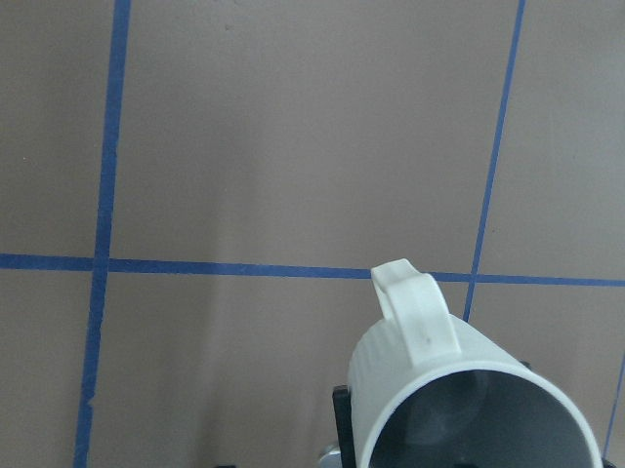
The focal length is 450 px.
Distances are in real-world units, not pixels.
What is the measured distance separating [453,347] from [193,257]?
237 millimetres

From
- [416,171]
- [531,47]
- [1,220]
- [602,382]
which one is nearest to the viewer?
[1,220]

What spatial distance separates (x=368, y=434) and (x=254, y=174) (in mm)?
247

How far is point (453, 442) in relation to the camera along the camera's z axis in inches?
9.42

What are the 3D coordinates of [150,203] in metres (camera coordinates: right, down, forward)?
(-0.120, -0.025, 0.336)

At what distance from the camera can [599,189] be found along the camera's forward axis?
2.070ft

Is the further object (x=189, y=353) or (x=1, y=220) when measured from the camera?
(x=189, y=353)

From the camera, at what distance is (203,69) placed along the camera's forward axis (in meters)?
0.341

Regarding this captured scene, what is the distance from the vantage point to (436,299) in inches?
6.92

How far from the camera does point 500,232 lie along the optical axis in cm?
53.8

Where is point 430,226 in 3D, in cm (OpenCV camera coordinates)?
(12.4, -1.1, 48.0)

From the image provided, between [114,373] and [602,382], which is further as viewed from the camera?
[602,382]

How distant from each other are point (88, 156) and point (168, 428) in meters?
0.220

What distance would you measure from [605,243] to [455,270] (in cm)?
30.8

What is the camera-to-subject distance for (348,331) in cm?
44.4

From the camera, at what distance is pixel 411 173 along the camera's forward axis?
45.6cm

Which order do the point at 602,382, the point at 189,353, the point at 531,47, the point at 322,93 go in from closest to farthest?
the point at 189,353
the point at 322,93
the point at 531,47
the point at 602,382

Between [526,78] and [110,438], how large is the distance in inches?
21.77

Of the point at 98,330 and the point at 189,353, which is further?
the point at 189,353

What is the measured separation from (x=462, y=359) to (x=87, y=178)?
10.60 inches

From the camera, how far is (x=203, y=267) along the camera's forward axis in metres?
0.363

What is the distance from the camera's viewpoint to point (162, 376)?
0.358 meters

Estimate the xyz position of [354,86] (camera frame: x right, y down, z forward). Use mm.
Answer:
(37, -136, 409)
